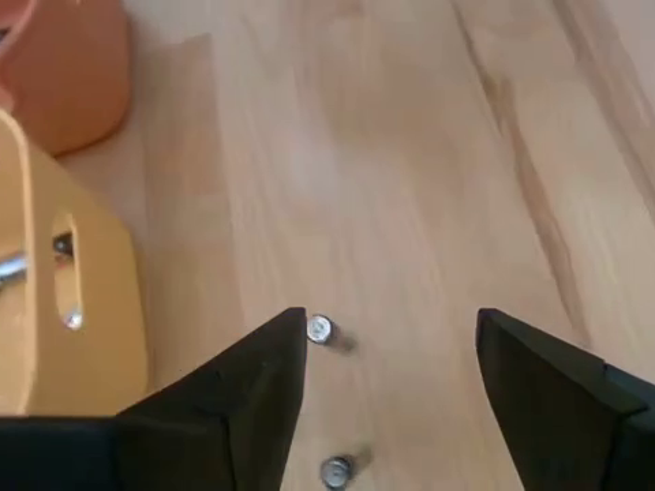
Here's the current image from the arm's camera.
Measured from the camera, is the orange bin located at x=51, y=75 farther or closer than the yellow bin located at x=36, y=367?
Farther

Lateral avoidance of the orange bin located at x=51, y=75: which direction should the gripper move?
Right

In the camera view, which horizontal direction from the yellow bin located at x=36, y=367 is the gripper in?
Right

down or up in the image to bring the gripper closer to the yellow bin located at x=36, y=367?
Down

